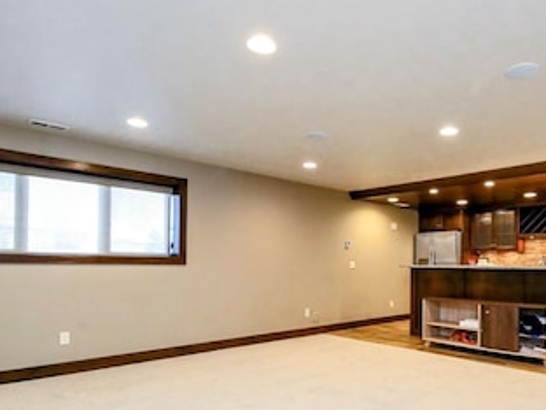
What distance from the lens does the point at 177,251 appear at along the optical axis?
576cm

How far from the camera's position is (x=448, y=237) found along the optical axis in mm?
8122

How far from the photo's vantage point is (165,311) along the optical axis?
5.54m

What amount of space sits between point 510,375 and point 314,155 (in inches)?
124

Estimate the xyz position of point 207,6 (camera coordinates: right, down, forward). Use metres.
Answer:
(-0.29, -0.96, 2.52)

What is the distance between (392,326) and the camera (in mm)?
7451

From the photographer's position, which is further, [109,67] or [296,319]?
[296,319]

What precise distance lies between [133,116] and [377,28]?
2.53m

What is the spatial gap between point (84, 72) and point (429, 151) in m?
3.28

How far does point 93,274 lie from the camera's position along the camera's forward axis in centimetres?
516

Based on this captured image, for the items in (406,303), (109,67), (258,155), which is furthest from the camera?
(406,303)

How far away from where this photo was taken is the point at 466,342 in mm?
5265

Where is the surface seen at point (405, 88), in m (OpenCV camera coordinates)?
(0.97, -0.83, 3.31)

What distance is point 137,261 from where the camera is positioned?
5.42 meters

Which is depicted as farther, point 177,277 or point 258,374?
point 177,277

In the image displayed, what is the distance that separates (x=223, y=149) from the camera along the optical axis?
5.34 metres

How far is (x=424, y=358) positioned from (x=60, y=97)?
14.0ft

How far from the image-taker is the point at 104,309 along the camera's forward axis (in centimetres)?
516

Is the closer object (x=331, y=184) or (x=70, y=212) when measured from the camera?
(x=70, y=212)

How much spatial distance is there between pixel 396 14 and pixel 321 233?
500 cm

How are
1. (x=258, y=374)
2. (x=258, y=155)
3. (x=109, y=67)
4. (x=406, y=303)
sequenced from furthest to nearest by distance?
(x=406, y=303), (x=258, y=155), (x=258, y=374), (x=109, y=67)

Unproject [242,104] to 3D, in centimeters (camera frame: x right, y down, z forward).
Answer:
(-20, -77, 387)

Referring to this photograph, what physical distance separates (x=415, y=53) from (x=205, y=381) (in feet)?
10.9
